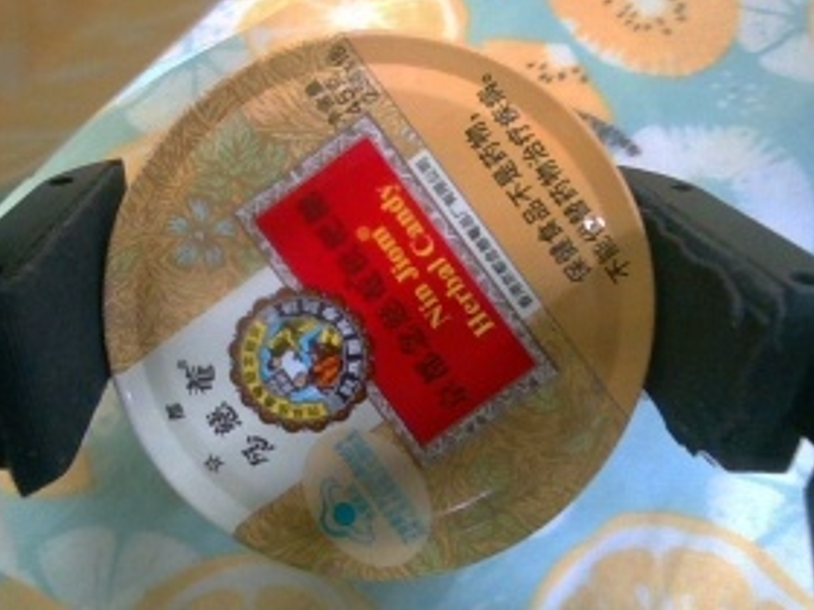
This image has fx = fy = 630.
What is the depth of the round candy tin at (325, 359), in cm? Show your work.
True size ≈ 6.3 cm
Edge pixels: (187, 498), (571, 114)
Size in pixels = √((571 - 187)² + (498 - 114)²) = 543 px
Depth = focal length · true size / size in pixels = 630 · 6.3 / 543 = 7.3 cm
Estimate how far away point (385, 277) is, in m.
0.073
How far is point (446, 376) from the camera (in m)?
0.073
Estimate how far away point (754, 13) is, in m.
0.148
